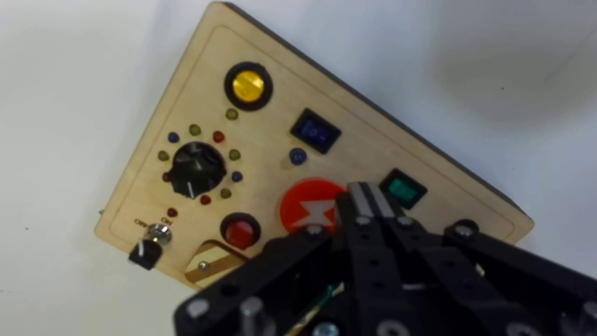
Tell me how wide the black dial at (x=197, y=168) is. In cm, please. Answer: 2.5 centimetres
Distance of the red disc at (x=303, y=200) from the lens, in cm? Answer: 17.7 centimetres
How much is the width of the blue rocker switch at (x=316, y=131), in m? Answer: 0.015 metres
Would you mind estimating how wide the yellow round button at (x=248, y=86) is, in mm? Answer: 15 millimetres
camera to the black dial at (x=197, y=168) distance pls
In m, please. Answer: 0.163 metres
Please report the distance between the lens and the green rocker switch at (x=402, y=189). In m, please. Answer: 0.170 metres
